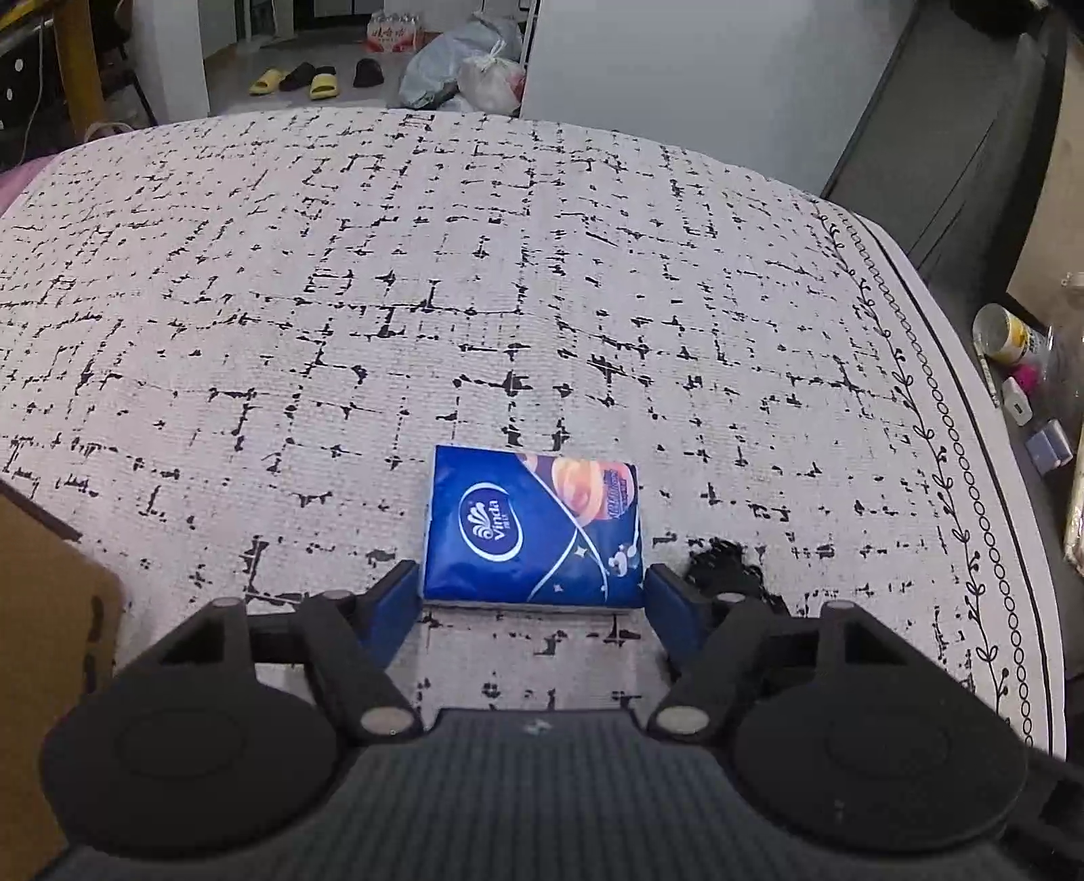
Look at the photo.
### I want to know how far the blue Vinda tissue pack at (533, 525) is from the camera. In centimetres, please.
About 14.8 cm.

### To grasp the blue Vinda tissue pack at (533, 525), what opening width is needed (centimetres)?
About 6.5 cm.

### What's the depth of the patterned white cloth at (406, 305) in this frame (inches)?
About 8.8 in.

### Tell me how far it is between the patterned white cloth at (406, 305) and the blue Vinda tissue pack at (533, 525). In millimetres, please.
About 131 mm.

